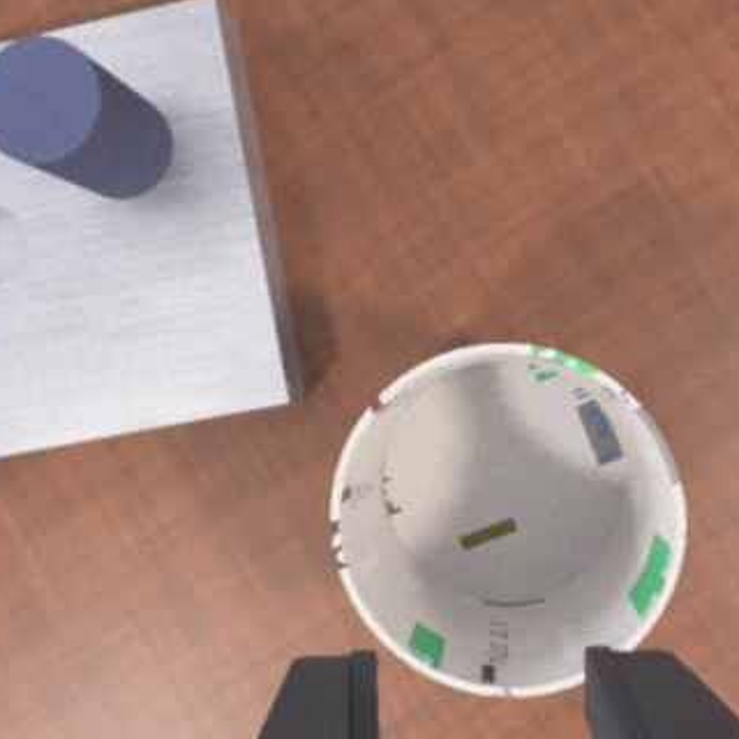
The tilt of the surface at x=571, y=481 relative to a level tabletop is 0 deg.
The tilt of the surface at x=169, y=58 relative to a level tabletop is 0 deg.
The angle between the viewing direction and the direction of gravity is 6 deg.
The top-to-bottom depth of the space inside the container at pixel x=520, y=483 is 9 cm.
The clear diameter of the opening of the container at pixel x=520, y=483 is 7 cm.
